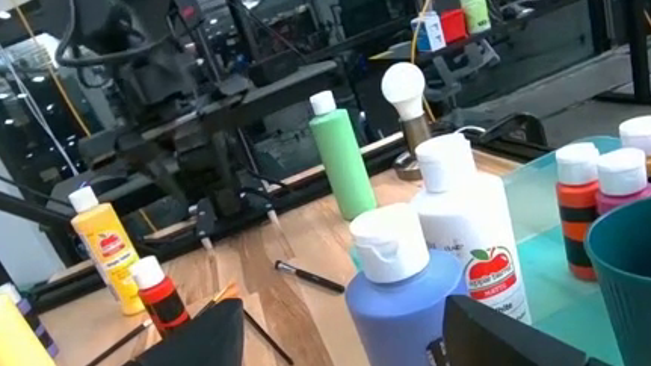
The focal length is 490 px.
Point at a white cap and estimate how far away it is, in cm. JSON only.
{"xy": [384, 229], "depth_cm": 19.0}
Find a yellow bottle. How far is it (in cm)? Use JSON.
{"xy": [95, 223], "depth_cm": 57.8}
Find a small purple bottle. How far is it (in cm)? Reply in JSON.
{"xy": [411, 276], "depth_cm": 19.3}
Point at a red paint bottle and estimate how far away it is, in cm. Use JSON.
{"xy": [156, 288], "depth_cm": 46.3}
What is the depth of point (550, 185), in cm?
44.5
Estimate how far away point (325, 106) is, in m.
0.612
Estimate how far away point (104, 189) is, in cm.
125.8
